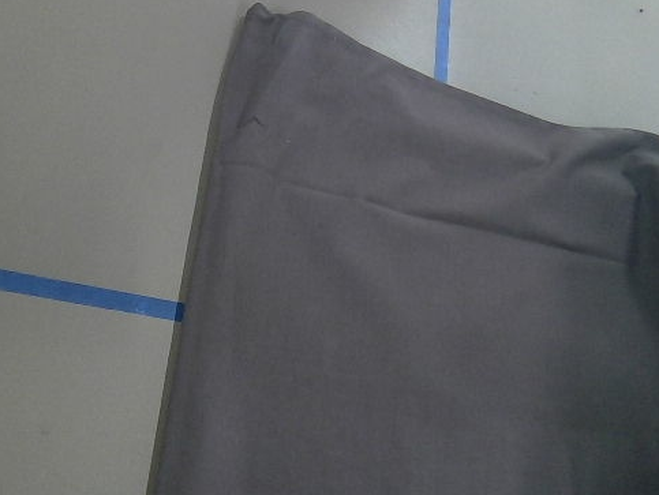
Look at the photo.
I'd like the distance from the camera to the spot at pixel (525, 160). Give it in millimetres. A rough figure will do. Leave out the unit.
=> 443
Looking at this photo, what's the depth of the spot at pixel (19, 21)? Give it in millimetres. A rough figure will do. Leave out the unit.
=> 344
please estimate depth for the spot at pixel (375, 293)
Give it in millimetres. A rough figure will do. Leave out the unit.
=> 372
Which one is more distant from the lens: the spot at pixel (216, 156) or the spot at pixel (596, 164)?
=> spot at pixel (596, 164)
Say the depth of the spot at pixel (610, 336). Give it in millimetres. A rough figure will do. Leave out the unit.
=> 424
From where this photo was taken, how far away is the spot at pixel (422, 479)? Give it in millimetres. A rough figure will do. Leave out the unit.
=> 348
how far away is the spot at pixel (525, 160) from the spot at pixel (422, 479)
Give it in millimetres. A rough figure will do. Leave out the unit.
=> 228
